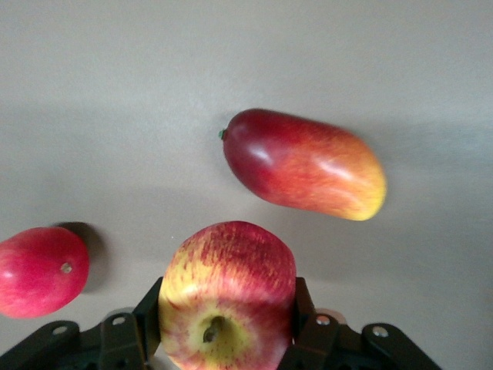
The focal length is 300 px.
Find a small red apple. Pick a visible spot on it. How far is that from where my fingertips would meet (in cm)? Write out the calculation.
Where the fingertips would meet: at (230, 301), depth ~ 16.4 cm
Small red apple: at (227, 293), depth ~ 11.7 cm
Forward = object depth - fingertip depth = 11.7 - 16.4 = -4.7 cm
Right of the fingertips ~ 0.2 cm
Down from the fingertips ~ -2.1 cm
Distance = sqrt(forward**2 + right**2 + down**2) = sqrt((-4.7)**2 + 0.2**2 + (-2.1)**2) = 5.2 cm
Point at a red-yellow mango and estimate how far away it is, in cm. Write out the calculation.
Location: (304, 163)
Opposite edges: (222, 145), (385, 184)
Size in pixels = sqrt((385 - 222)**2 + (184 - 145)**2) = 168 px
Actual size ~ 11.7 cm
Distance from the camera = focal length * actual size / size in pixels = 300 * 11.7 / 168 = 20.9 cm
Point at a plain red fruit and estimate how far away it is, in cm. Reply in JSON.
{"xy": [38, 271], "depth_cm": 23.4}
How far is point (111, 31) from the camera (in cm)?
24.8
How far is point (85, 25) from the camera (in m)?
0.25
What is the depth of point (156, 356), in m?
0.31
